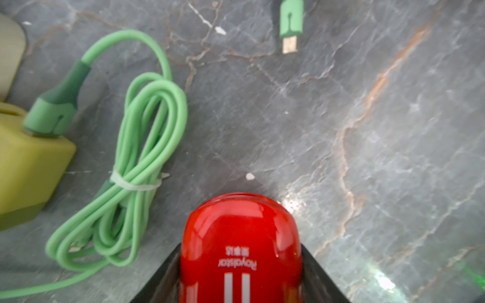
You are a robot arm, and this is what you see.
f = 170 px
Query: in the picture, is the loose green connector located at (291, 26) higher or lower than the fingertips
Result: higher
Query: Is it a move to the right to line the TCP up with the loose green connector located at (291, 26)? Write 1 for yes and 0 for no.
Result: 1
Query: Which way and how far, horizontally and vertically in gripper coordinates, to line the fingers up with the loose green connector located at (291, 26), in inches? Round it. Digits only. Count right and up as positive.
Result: [1, 4]
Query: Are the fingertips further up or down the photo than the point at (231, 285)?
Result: up
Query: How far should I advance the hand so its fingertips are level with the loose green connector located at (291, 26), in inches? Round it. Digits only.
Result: 2
